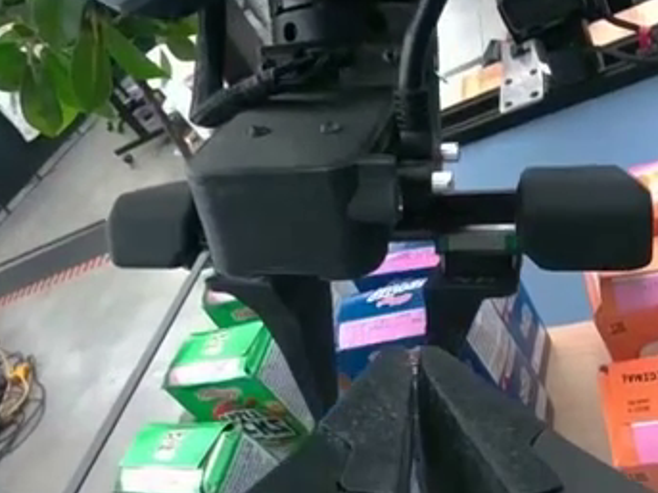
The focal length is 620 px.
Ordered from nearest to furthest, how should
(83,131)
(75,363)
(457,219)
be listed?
1. (457,219)
2. (75,363)
3. (83,131)

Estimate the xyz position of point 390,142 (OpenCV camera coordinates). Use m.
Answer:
(0.016, -0.027, 0.163)

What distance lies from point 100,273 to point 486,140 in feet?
10.234

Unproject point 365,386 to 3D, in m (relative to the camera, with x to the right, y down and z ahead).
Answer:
(0.005, 0.020, 0.086)

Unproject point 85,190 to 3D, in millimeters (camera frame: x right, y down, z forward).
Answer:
(-1836, -415, 4779)

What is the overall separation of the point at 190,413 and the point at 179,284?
2545 mm

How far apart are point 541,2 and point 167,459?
51.6cm

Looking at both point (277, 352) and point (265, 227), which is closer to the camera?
point (265, 227)

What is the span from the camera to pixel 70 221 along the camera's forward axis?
4419 mm

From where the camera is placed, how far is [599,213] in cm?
17.4

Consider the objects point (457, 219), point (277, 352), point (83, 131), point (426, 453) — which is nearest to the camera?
point (426, 453)

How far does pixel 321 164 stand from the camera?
143mm

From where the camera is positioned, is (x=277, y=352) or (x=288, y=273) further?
(x=277, y=352)

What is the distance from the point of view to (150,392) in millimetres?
366

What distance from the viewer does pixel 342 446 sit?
0.224 feet

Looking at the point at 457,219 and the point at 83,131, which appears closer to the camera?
the point at 457,219

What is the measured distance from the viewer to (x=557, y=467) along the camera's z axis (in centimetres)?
6.2

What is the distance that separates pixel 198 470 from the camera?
29.0 cm

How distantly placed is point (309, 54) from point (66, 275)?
384.5cm

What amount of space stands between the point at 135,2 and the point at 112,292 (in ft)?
10.605

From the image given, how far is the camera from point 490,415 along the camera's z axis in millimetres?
76

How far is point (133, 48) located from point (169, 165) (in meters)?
3.861

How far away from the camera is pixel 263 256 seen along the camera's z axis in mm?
159
